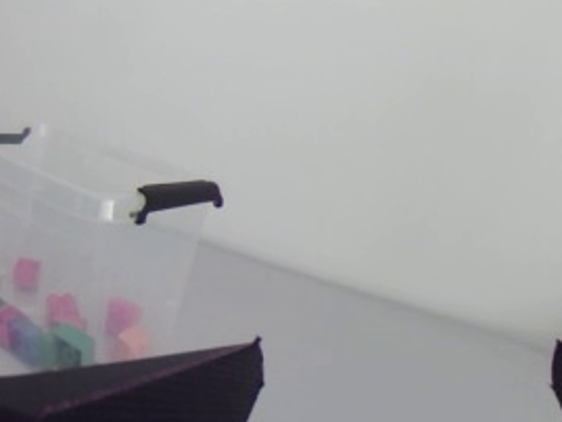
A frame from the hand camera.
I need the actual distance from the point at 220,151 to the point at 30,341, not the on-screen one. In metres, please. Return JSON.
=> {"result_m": 0.533}
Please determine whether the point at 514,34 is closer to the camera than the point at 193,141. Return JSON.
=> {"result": true}
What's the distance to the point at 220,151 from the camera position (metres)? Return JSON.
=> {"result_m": 0.837}
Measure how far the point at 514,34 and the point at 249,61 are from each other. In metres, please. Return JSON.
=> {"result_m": 0.454}
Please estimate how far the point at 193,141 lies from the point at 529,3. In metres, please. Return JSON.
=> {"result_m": 0.633}
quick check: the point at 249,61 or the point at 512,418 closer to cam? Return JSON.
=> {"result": "point at 512,418"}
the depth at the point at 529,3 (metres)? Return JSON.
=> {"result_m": 0.667}
